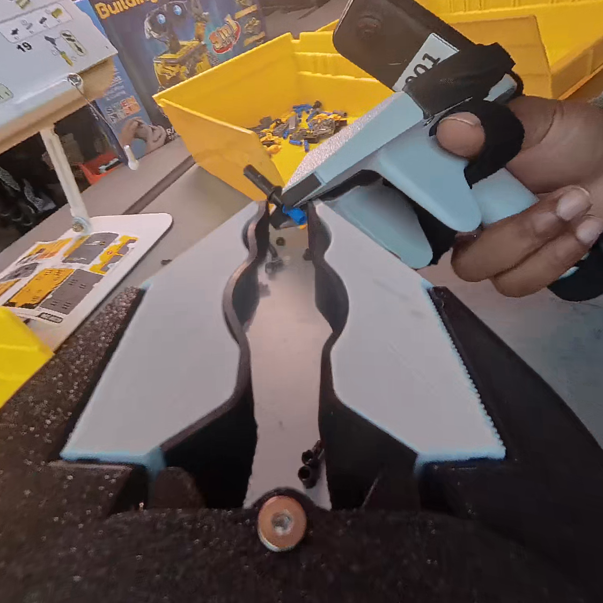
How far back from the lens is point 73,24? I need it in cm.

37.5

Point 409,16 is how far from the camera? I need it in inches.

8.7

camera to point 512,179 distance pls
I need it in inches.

8.0

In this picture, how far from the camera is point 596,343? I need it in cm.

23.1

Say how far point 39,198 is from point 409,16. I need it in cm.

267.2

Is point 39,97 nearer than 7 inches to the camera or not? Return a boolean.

false

